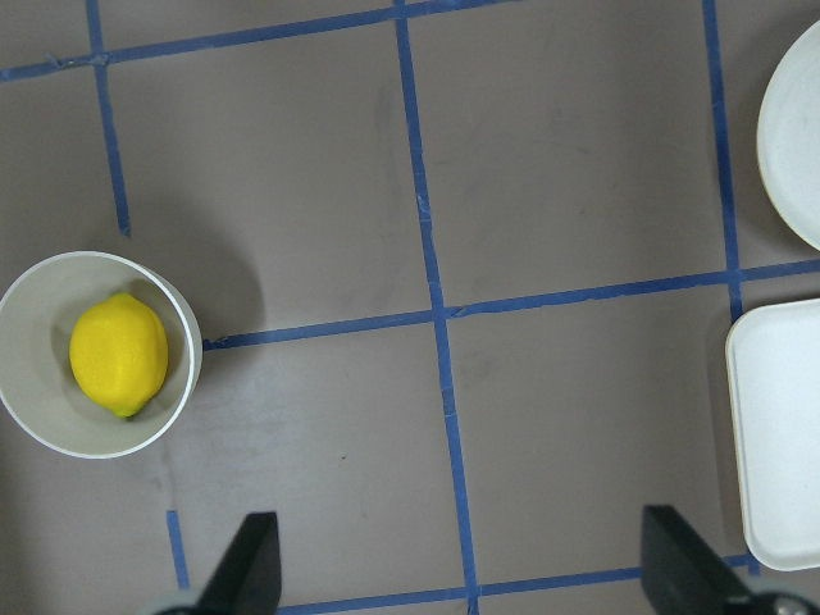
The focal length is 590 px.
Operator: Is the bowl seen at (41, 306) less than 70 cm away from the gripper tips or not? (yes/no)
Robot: yes
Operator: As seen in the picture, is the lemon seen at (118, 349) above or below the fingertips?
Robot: In the picture, the lemon seen at (118, 349) is above the fingertips.
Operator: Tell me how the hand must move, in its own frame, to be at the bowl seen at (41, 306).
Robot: It's 29.7 cm left, 3.2 cm up and 29.6 cm forward.
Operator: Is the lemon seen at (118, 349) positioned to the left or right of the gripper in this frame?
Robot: The answer is left.
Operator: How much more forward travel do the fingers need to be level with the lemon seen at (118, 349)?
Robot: About 27.8 cm.
